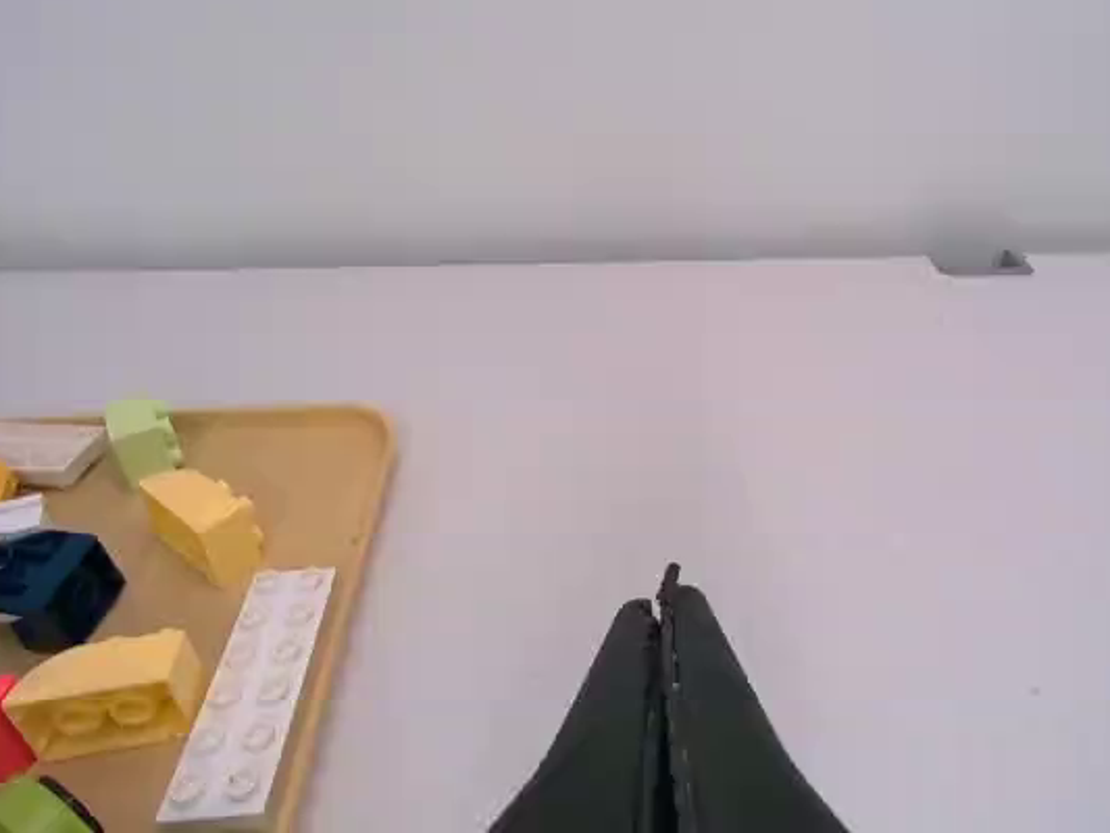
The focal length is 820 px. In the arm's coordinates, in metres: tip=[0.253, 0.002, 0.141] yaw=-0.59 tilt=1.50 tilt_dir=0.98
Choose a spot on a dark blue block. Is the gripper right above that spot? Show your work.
Dark blue block: pixel (51, 590)
Where the gripper would land: below the picture
Error right in the picture ≈ -0.217 m
Error up in the picture ≈ 0.139 m
Picture right, in the arm's axes = (cos(yaw), sin(yaw)) = (cos(-0.59), sin(-0.59)) = (0.831, -0.556)
Picture up, in the arm's axes = (-sin(yaw), cos(yaw)) = (0.556, 0.831)
Move = error right · picture right + error up · picture up = -0.217 · (0.831, -0.556) + 0.139 · (0.556, 0.831) = (-0.103, 0.236) m
Goal = tip + move = (0.253, 0.002) + (-0.103, 0.236) = (0.150, 0.238) m
Length of the move = √((-0.103)² + 0.236²) = 0.257 m
Lined up (within 0.02 m)? 0.257 ≥ 0.02, so no
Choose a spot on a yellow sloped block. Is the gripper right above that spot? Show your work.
Yellow sloped block: pixel (205, 527)
Where the gripper would land: below the picture
Error right in the picture ≈ -0.176 m
Error up in the picture ≈ 0.170 m
Picture right, in the arm's axes = (cos(yaw), sin(yaw)) = (cos(-0.59), sin(-0.59)) = (0.831, -0.556)
Picture up, in the arm's axes = (-sin(yaw), cos(yaw)) = (0.556, 0.831)
Move = error right · picture right + error up · picture up = -0.176 · (0.831, -0.556) + 0.170 · (0.556, 0.831) = (-0.052, 0.239) m
Goal = tip + move = (0.253, 0.002) + (-0.052, 0.239) = (0.201, 0.241) m
Length of the move = √((-0.052)² + 0.239²) = 0.245 m
Lined up (within 0.02 m)? 0.245 ≥ 0.02, so no
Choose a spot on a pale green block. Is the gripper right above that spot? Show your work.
Pale green block: pixel (146, 442)
Where the gripper would land: below the picture
Error right in the picture ≈ -0.233 m
Error up in the picture ≈ 0.230 m
Picture right, in the arm's axes = (cos(yaw), sin(yaw)) = (cos(-0.59), sin(-0.59)) = (0.831, -0.556)
Picture up, in the arm's axes = (-sin(yaw), cos(yaw)) = (0.556, 0.831)
Move = error right · picture right + error up · picture up = -0.233 · (0.831, -0.556) + 0.230 · (0.556, 0.831) = (-0.066, 0.321) m
Goal = tip + move = (0.253, 0.002) + (-0.066, 0.321) = (0.187, 0.323) m
Length of the move = √((-0.066)² + 0.321²) = 0.328 m
Lined up (within 0.02 m)? 0.328 ≥ 0.02, so no
